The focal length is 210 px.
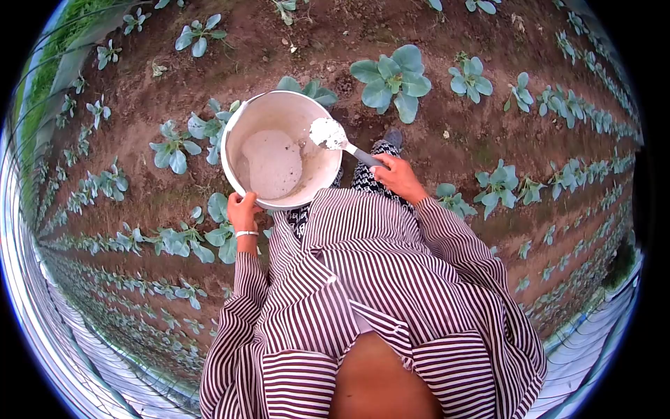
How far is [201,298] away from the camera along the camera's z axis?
1.70 metres

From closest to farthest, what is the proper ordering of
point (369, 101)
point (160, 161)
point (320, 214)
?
point (320, 214) → point (369, 101) → point (160, 161)

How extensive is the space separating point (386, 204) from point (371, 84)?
650 millimetres

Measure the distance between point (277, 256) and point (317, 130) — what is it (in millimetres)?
306

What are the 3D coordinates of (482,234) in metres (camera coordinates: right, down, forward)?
(1.199, 0.261, 1.271)

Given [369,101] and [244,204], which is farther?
[369,101]

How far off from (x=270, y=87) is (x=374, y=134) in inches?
24.49

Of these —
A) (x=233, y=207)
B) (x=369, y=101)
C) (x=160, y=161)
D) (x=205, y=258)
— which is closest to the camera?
(x=233, y=207)

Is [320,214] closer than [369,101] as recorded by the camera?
Yes

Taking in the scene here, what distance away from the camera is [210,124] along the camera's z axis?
925 mm

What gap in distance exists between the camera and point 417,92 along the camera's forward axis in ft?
2.65

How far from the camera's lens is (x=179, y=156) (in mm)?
1048

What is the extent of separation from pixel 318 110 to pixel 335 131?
0.10 m

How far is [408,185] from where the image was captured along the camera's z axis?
0.40m

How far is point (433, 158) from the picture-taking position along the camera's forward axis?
3.684ft

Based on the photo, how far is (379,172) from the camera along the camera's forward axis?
0.44 m

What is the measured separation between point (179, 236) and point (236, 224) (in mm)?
1129

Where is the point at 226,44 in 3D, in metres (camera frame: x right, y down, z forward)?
(-0.552, -0.883, 0.892)

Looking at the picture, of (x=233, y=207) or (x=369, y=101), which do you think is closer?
(x=233, y=207)

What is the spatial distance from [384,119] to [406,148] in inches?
8.75

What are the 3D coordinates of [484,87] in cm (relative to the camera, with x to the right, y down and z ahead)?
(82.5, -57.2, 74.3)

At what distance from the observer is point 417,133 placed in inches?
43.31

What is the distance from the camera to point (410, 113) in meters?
0.90
